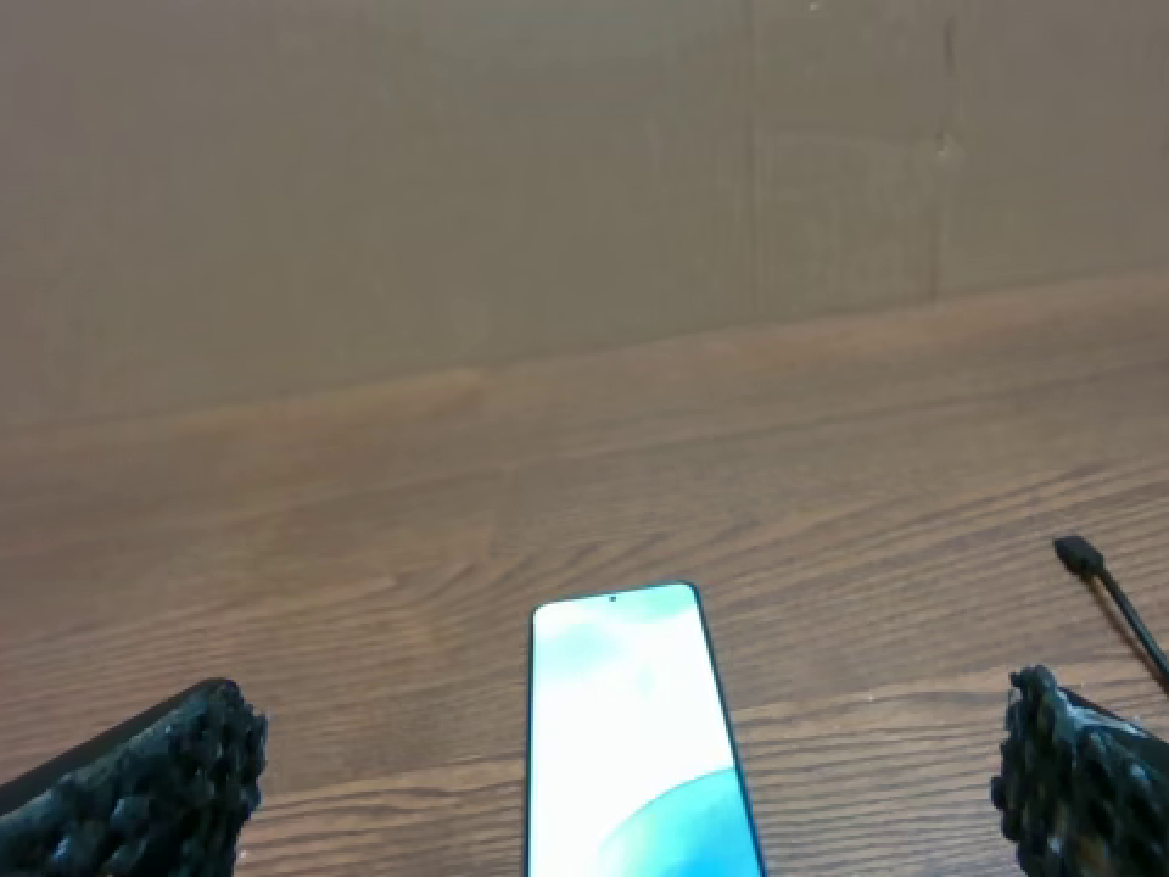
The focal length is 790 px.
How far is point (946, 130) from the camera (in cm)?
58.2
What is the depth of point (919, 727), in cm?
28.8
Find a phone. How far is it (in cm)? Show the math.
Position in the image: (639, 795)
Edges: (529, 729), (729, 729)
Apparent span = 729 − 529 = 200 px
Physical span ≈ 7.4 cm
Distance = focal length × physical span / apparent span = 790 × 7.4 / 200 = 29.2 cm
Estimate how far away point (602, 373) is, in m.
0.58
